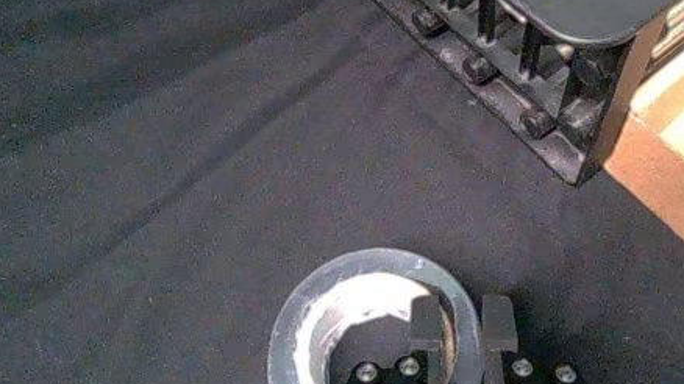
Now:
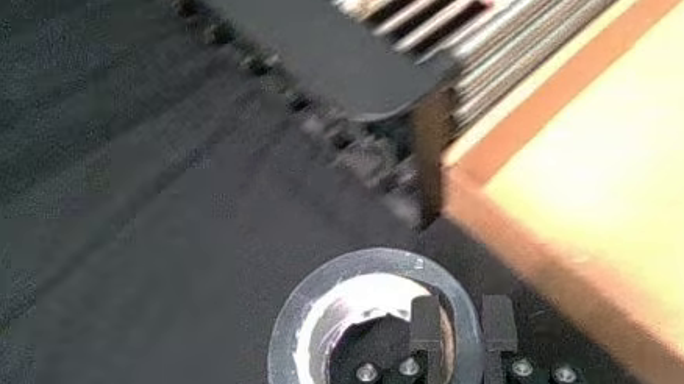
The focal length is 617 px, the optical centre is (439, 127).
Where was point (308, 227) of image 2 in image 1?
[445, 169]
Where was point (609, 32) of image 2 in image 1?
out of view
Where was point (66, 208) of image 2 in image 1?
[175, 124]
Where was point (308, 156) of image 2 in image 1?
[445, 91]
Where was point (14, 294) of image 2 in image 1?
[121, 212]
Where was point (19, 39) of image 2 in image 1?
out of view
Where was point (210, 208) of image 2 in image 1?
[333, 138]
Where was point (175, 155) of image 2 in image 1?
[294, 76]
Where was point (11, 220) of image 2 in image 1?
[117, 132]
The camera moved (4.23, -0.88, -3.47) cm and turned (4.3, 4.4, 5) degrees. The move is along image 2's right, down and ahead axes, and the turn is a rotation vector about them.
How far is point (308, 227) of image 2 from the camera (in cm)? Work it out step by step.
Same point in image 1: (445, 169)
Lens distortion: small
Without the rotation = (445, 169) rotated by (-4.3, -4.4, -5) degrees = (403, 217)
Shift in x = 403 - 308 = 95 px
Pixels from centre = 403 - 439 = -36 px
Depth = (focal length * move right - pixels from centre * move ahead) / shift = (617 * 4.23 - (-36) * (-3.47)) / 95 = (2609.91 - 124.92) / 95 = 2484.99 / 95 = 26.2 cm
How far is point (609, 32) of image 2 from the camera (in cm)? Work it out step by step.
Same point in image 1: out of view, so can't triangulate
Estimated depth ~ 27.9 cm
